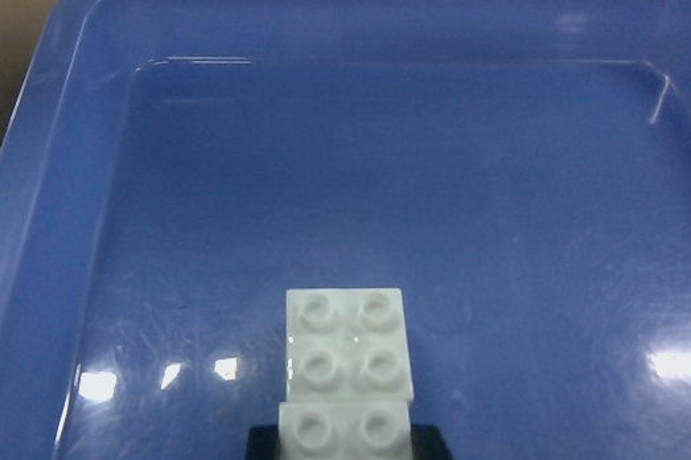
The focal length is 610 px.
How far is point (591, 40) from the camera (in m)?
0.250
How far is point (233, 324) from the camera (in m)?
0.186
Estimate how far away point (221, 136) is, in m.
0.230
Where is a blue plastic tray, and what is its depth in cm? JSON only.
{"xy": [485, 140], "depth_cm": 23.0}
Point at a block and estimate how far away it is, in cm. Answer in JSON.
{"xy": [346, 336], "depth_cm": 16.4}
